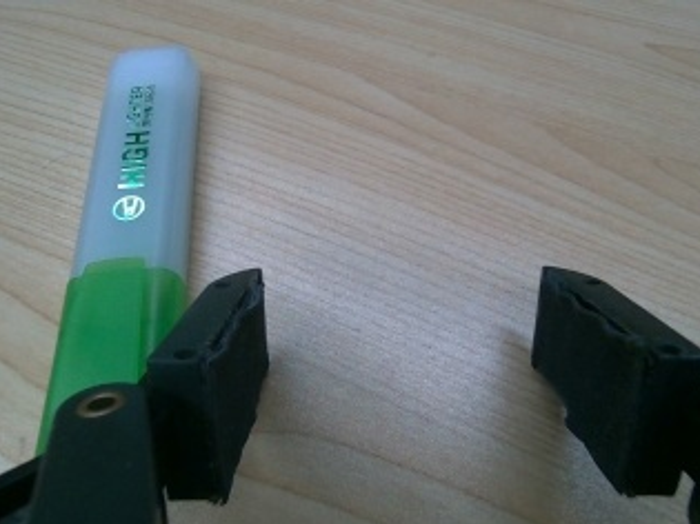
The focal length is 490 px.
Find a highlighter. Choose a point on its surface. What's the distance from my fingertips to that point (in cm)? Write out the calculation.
Where the fingertips would meet: at (397, 294), depth ~ 11.2 cm
Highlighter: at (125, 289), depth ~ 10.0 cm
Forward = object depth - fingertip depth = 10.0 - 11.2 = -1.2 cm
Right of the fingertips ~ -5.7 cm
Down from the fingertips ~ -0.2 cm
Distance = sqrt(forward**2 + right**2 + down**2) = sqrt((-1.2)**2 + (-5.7)**2 + (-0.2)**2) = 5.8 cm
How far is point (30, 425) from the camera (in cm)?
10.0
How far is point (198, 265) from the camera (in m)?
0.121
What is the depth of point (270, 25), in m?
0.172
